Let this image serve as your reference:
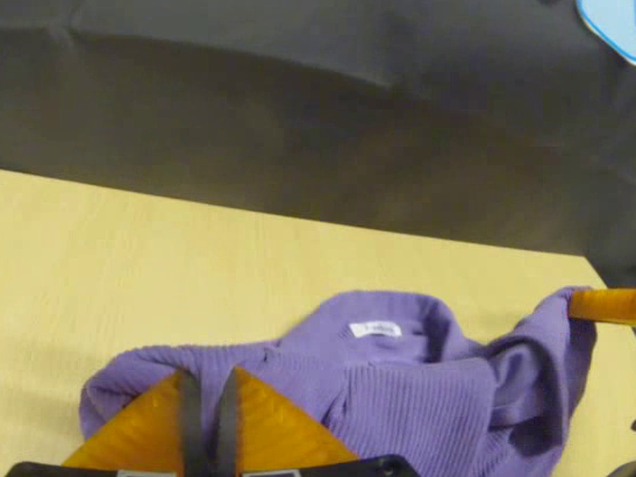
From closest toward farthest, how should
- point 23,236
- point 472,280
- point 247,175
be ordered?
1. point 23,236
2. point 247,175
3. point 472,280

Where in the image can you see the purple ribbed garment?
(406,403)

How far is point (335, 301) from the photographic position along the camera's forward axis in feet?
1.10

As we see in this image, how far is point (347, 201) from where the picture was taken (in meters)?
0.47

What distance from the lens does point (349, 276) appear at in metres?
0.41

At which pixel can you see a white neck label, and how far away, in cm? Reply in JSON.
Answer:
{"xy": [371, 329], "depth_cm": 32.9}

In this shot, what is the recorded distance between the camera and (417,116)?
388mm

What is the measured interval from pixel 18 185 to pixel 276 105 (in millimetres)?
321

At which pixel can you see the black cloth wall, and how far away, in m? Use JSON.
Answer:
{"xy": [208, 77], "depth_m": 0.329}

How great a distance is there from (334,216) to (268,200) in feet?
0.30

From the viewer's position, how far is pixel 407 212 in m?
0.50

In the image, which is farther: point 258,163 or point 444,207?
point 444,207

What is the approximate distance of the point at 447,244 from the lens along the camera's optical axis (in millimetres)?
535

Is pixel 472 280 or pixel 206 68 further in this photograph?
pixel 472 280

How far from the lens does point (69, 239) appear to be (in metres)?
0.30

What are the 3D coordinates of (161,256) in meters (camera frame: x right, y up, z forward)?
(-0.149, -0.022, 0.334)

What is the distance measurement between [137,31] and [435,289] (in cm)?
47.0

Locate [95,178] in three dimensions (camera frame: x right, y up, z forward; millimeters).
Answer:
(-261, 79, 378)

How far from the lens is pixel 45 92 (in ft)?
0.99

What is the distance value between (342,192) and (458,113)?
0.18m
